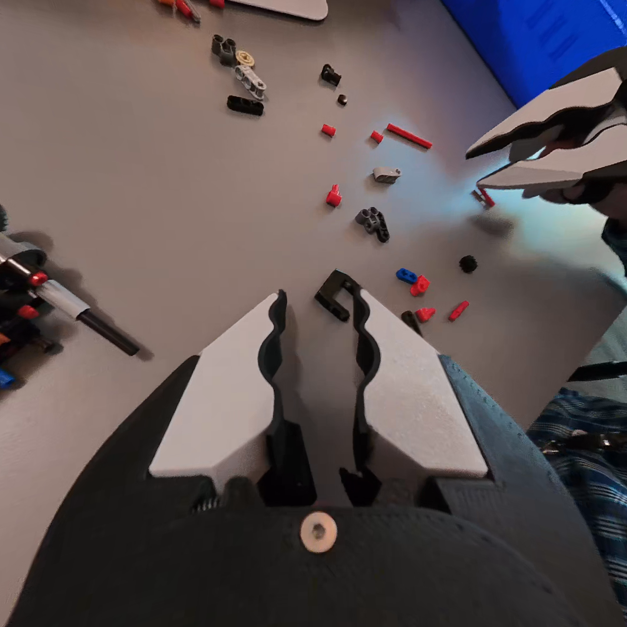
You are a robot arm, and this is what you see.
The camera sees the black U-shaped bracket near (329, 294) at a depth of 173mm.
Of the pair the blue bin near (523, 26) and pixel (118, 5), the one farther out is the blue bin near (523, 26).
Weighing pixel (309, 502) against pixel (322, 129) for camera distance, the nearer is pixel (309, 502).
